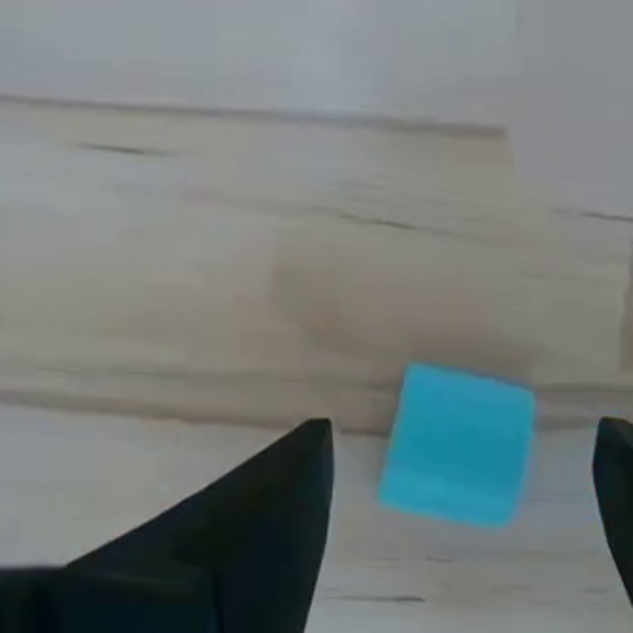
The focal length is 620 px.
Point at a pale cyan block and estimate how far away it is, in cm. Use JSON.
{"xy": [455, 447], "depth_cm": 14.2}
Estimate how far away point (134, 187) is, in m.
0.14
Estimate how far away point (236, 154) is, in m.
0.14
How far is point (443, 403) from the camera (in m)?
0.14
